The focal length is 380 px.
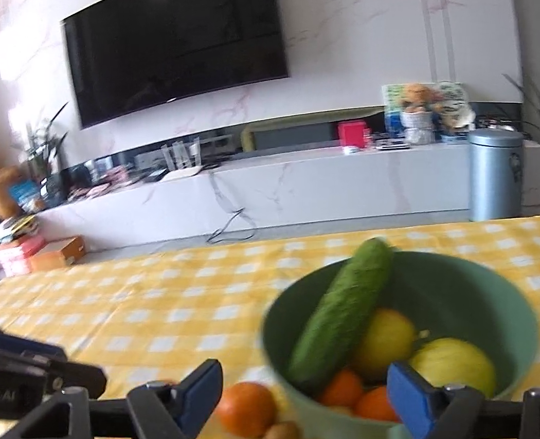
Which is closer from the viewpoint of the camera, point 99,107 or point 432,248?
point 432,248

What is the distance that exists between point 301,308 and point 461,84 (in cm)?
186.6

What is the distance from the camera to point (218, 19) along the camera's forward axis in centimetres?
171.2

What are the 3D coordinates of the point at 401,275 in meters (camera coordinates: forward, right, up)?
(0.333, 0.119, -0.050)

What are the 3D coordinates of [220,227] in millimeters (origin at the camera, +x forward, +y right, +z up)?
(1916, -247, -39)

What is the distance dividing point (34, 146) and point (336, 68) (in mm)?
1849

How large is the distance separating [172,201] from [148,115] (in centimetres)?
54.9

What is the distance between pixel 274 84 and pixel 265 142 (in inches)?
12.43

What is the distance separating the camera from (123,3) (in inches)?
68.21

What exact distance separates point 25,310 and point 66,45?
1.905 metres

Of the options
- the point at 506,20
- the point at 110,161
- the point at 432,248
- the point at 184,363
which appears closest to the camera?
the point at 184,363

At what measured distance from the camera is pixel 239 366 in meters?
0.348

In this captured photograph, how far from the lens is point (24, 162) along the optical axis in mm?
2272

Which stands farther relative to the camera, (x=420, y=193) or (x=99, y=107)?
(x=99, y=107)

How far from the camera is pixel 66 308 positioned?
0.544m

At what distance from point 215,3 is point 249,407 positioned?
189.4 cm

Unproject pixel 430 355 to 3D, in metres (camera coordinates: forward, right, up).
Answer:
(0.232, 0.108, -0.090)

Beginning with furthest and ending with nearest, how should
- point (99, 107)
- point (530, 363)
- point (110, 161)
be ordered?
1. point (110, 161)
2. point (99, 107)
3. point (530, 363)

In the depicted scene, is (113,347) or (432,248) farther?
(432,248)

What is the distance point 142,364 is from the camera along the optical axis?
0.377 metres

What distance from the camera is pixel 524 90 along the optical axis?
5.384 feet

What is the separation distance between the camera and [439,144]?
1681 mm

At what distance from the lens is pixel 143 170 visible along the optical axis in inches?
85.17
